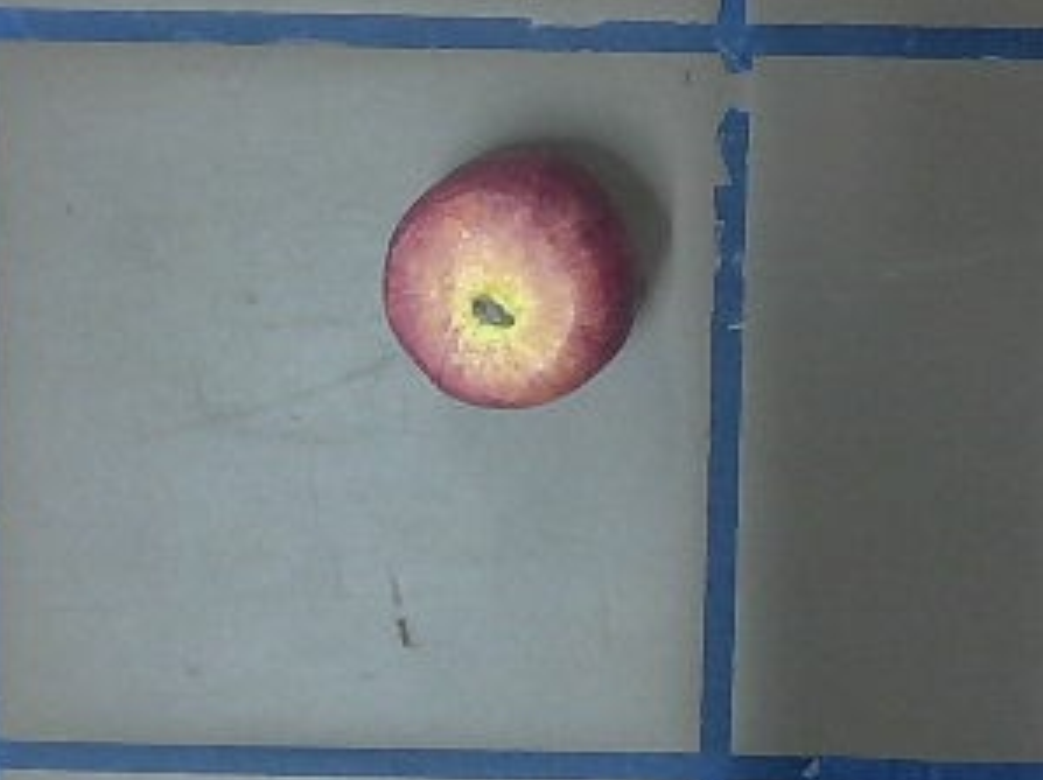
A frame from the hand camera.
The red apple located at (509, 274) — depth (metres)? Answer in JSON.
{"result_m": 0.452}

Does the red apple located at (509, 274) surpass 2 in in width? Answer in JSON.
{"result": true}

